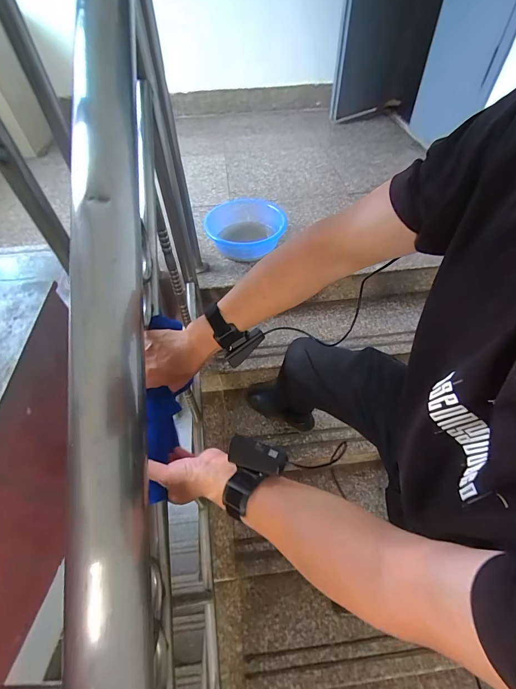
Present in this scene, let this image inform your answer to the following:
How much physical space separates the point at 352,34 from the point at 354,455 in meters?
2.115

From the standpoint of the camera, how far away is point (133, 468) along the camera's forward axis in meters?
0.608

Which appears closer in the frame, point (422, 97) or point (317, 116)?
point (422, 97)

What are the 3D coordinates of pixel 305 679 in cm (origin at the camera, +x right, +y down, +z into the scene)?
(13.9, 97.7, 89.6)

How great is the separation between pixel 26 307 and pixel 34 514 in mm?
305

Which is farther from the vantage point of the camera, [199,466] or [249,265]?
[249,265]

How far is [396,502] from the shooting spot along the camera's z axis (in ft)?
1.583

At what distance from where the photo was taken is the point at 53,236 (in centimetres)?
66.6

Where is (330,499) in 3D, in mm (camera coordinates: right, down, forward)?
(83, 175, 350)

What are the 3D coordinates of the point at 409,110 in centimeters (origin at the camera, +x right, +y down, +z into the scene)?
(89.6, -137.4, 186.1)

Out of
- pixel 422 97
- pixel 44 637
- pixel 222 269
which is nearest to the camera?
pixel 44 637

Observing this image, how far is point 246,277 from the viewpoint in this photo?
44.5cm

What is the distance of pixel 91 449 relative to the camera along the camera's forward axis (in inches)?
22.58

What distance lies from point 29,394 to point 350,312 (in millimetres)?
1071

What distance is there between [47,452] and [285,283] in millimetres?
443

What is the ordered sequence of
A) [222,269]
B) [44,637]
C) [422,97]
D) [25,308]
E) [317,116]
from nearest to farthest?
[44,637] < [25,308] < [222,269] < [422,97] < [317,116]

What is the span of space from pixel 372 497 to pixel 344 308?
2.296 feet

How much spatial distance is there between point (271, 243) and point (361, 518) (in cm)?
102.6

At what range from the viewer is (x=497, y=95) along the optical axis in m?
1.324

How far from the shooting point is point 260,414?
113.0cm

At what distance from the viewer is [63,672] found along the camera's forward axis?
1.338ft

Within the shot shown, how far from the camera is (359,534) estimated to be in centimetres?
29.9

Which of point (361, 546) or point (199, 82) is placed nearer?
point (361, 546)
